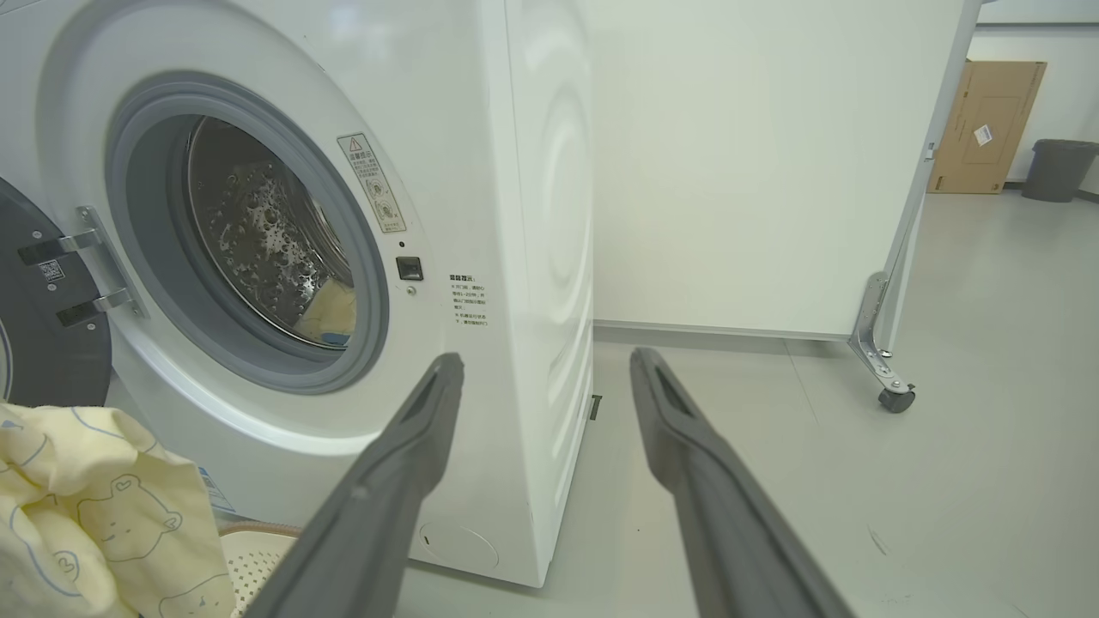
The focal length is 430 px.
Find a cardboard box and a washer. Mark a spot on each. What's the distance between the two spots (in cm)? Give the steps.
Cardboard box: pixel (998, 88), depth ≈ 171.5 cm
Washer: pixel (314, 157), depth ≈ 34.8 cm
Offset in the image plane ≈ 225.4 cm
Depth offset = 171.5 - 34.8 = 136.7 cm
Distance = √(offset in the image plane² + depth offset²) = √(225.4² + 136.7²) = 263.6 cm
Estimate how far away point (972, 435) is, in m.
0.767
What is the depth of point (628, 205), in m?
0.883
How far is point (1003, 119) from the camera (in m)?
1.763
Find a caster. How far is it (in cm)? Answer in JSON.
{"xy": [895, 402], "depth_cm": 82.6}
